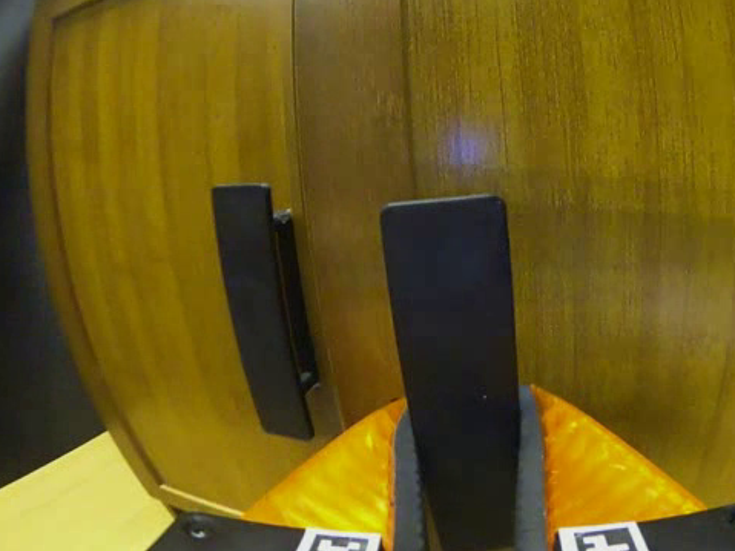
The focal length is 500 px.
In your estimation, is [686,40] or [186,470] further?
[186,470]

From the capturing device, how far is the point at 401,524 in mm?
91

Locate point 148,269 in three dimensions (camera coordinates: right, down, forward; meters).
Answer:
(-0.140, 0.001, 0.293)

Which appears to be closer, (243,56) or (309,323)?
(243,56)

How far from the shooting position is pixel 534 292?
17.0 cm

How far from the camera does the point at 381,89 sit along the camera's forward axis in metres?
0.154

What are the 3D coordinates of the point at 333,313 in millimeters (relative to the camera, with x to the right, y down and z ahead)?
(-13, 17, 185)

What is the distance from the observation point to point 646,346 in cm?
17.0

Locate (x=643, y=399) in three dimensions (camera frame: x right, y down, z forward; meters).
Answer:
(0.111, 0.065, 0.177)

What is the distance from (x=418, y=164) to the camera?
16.1 centimetres

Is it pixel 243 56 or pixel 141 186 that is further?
pixel 141 186

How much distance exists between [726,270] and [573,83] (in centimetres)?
10.3

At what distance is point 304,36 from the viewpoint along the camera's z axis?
155mm

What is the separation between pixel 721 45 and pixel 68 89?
0.375 m

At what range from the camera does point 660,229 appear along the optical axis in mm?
153

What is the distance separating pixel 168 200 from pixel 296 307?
0.104 meters

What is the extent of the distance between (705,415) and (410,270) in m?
0.165

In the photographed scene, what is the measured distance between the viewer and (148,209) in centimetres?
27.6

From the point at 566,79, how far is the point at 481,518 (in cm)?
16.6

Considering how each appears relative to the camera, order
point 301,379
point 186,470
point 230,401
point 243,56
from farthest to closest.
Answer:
point 186,470 > point 230,401 > point 301,379 > point 243,56

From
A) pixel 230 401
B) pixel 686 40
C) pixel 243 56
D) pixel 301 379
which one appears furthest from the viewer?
pixel 230 401

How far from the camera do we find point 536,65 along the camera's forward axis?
0.463 ft

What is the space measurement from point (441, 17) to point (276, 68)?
103 millimetres
